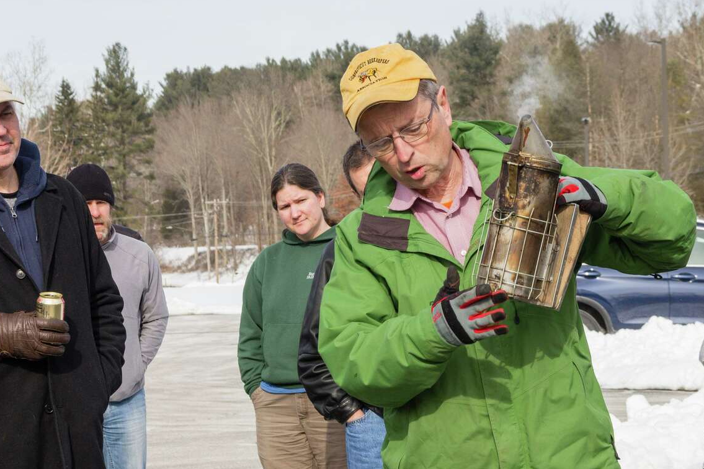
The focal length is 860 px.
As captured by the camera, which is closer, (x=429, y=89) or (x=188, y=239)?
(x=429, y=89)

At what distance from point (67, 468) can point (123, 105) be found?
2592 inches

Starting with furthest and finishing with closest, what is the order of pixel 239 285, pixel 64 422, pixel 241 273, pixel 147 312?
pixel 241 273 > pixel 239 285 > pixel 147 312 > pixel 64 422

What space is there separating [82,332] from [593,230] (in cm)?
197

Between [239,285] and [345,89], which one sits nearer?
[345,89]

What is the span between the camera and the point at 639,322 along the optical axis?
38.3ft

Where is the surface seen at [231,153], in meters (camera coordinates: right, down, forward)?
(-9.48, -6.35, 67.66)

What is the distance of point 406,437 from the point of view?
2.46 metres

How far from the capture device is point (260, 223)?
220 ft

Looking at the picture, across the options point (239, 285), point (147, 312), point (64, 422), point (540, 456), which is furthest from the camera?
point (239, 285)

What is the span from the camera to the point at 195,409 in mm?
10173

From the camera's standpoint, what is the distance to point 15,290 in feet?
10.4

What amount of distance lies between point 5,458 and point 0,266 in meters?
0.68

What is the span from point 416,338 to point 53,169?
36.4 m

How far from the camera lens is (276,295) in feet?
15.6

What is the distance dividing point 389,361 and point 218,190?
67.0 metres

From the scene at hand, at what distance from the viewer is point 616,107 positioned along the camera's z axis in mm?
55864

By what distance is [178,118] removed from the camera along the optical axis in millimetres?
73364

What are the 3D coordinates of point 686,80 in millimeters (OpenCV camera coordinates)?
(22668, -10432, 58278)

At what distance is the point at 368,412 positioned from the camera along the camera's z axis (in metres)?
3.69

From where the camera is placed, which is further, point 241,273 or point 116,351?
point 241,273

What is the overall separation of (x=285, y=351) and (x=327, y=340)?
2.20 metres

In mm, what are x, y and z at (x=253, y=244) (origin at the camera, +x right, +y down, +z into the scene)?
(-7204, 706, 63436)
